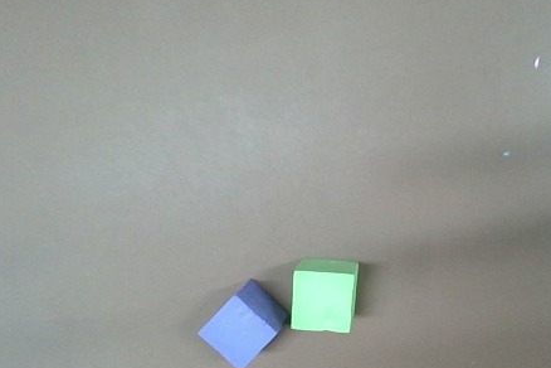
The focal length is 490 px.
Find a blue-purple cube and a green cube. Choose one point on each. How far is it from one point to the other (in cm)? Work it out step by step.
Blue-purple cube: pixel (249, 320), depth ≈ 49.1 cm
Green cube: pixel (325, 284), depth ≈ 47.8 cm
Offset across the image ≈ 8.5 cm
Depth offset = 49.1 - 47.8 = 1.3 cm
Straight-line distance = sqrt(offset across the image^2 + depth offset^2) = sqrt(8.5^2 + 1.3^2) = 8.6 cm
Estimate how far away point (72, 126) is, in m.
0.521
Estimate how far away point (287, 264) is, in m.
0.537
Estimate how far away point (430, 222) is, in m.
0.517
